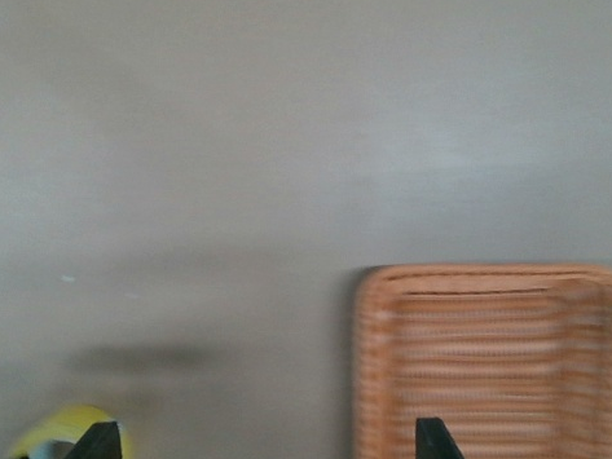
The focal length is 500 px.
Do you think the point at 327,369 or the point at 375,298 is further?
the point at 327,369

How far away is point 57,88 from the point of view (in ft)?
1.66

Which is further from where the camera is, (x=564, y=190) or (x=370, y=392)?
(x=564, y=190)

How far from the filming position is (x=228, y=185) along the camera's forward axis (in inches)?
19.96

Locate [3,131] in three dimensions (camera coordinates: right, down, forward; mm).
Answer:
(-309, -100, 508)

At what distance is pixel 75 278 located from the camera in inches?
20.26

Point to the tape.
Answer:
[71,431]

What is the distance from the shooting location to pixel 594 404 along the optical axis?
464 millimetres

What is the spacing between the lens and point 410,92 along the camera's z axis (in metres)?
0.50

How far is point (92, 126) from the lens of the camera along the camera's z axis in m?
0.51

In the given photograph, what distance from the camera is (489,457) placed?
0.51 meters

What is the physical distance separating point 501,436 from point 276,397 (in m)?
0.24

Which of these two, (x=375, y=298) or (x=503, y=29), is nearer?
(x=375, y=298)

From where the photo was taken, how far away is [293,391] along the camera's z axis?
0.51 meters

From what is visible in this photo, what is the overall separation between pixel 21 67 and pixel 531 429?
638 mm

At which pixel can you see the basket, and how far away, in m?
(492, 387), 0.505 m

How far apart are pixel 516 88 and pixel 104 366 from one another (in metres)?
0.51

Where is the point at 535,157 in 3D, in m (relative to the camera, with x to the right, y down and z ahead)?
(0.228, -0.072, 0.501)

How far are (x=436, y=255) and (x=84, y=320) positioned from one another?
0.37m
